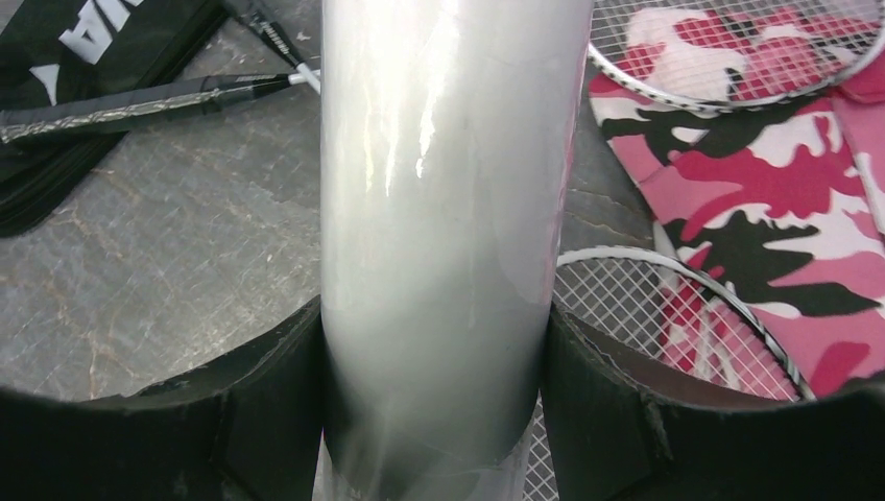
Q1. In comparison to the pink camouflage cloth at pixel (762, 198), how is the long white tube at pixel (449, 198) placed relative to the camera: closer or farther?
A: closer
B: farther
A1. A

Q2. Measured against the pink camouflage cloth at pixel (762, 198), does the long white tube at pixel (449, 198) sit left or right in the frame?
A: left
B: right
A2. A

